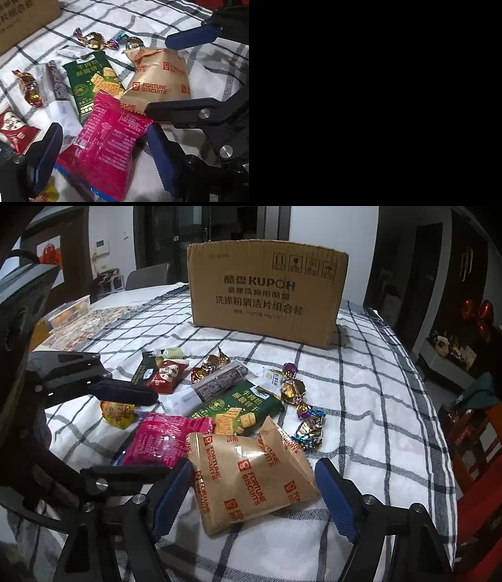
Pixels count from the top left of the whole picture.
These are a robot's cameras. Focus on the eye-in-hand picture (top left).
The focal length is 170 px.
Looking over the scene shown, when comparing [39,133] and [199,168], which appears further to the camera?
[39,133]

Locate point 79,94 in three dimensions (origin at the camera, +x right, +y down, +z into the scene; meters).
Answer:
(-0.042, -0.006, 0.156)

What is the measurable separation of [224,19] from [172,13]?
15.0 centimetres

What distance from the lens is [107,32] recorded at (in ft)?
0.75

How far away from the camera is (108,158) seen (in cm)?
11.0

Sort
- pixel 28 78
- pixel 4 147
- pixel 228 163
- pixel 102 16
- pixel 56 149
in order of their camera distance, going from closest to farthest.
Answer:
pixel 228 163, pixel 56 149, pixel 4 147, pixel 28 78, pixel 102 16

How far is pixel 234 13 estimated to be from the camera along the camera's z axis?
12.1 cm

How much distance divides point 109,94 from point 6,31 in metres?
0.19

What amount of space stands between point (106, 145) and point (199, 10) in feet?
0.94

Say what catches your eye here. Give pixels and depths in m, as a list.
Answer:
- pink packet (109,146): 0.113 m

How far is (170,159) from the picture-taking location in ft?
0.27

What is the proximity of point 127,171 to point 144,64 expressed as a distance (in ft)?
0.28

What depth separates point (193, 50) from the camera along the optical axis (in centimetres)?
19.9

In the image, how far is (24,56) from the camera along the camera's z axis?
0.678 ft

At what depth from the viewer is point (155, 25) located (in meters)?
0.23

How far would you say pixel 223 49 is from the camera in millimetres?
203

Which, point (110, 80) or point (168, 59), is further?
point (110, 80)

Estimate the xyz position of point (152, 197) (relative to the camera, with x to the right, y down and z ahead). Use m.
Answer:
(0.022, 0.072, 0.113)
